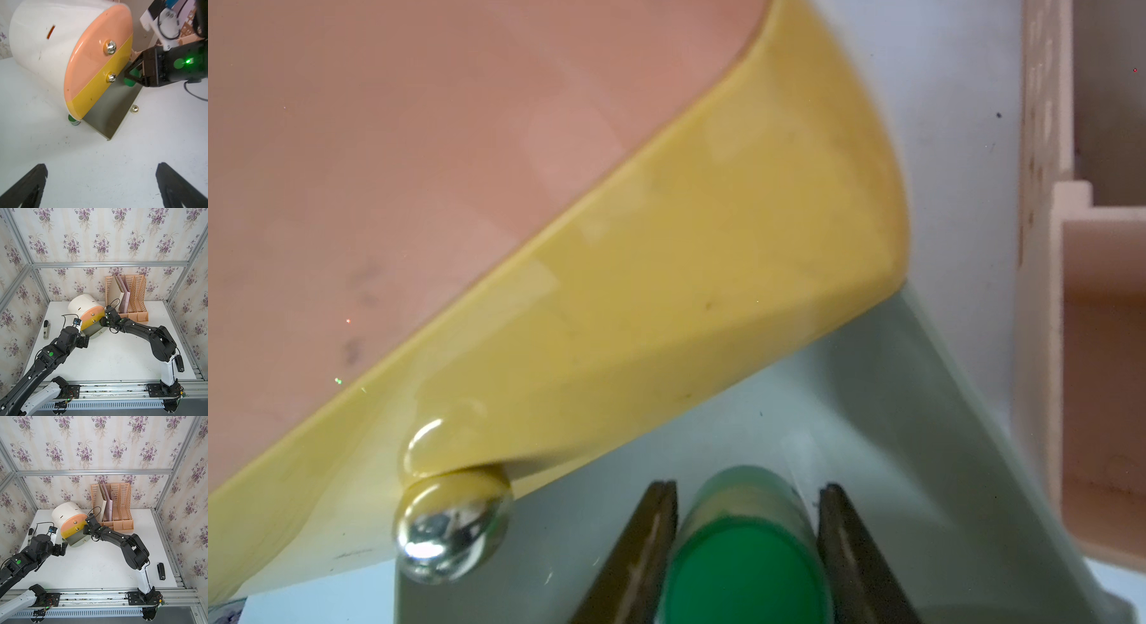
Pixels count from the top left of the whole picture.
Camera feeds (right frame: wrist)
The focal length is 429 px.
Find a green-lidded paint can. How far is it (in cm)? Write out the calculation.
Position in the image: (746, 577)
Endpoints: (668, 556), (819, 556)
Span in the image = 819 − 668 = 151 px
Real span ≈ 2.5 cm
Distance = focal length × real span ÷ span in the image = 429 × 2.5 ÷ 151 = 7.1 cm
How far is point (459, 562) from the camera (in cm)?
8.5
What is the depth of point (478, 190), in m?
0.042
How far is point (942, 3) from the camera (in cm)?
22.3
